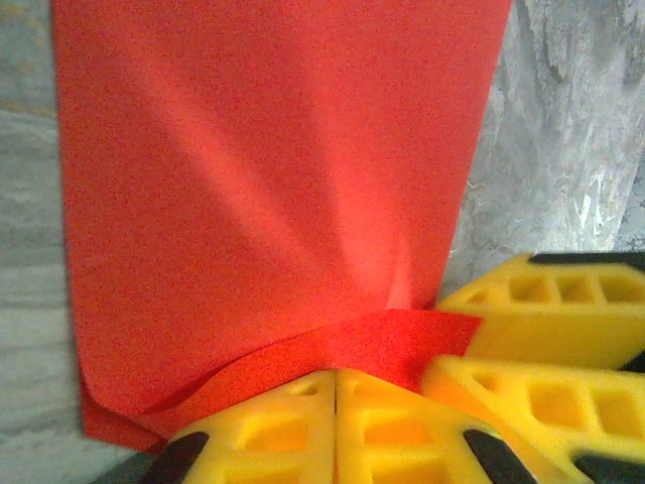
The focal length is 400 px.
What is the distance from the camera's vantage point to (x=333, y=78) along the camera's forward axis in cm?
7.0

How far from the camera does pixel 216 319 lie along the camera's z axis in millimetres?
65

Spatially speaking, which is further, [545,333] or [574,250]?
[574,250]

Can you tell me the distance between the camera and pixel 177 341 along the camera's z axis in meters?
0.061

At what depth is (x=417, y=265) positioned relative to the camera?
0.112 m

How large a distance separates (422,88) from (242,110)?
5.0cm

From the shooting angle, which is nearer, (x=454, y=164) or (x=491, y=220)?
(x=454, y=164)

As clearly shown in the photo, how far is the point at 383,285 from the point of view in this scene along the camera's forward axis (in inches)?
3.98

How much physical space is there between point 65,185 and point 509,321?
0.344 feet

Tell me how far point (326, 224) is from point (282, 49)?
3.3 cm

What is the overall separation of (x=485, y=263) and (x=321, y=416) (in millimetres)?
107

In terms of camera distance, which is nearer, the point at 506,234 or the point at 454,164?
the point at 454,164

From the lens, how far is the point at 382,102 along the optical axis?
0.082 m

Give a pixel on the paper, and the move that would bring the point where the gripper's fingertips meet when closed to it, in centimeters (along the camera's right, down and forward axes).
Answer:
(271, 182), offset (-1.1, -4.5, -2.6)

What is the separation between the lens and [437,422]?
6.5 centimetres

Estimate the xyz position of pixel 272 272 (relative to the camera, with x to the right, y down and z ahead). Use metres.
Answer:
(-0.010, 0.005, 0.072)

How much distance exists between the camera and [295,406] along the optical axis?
0.072 m

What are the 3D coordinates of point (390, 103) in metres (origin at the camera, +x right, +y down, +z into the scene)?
(0.013, -0.030, 0.084)
